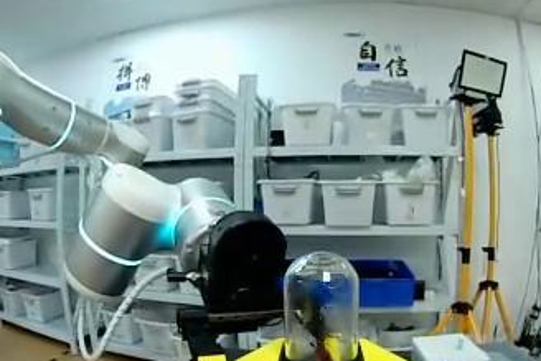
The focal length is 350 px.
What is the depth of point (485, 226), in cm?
223.1
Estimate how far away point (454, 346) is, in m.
0.535
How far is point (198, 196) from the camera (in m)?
0.425
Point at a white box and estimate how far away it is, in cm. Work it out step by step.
Pixel: (289, 198)
Edges: (264, 202), (312, 202)
Apparent size = 312 - 264 = 48 px
Real size ≈ 24.7 cm
Distance = focal length * real size / apparent size = 350 * 24.7 / 48 = 180.1 cm
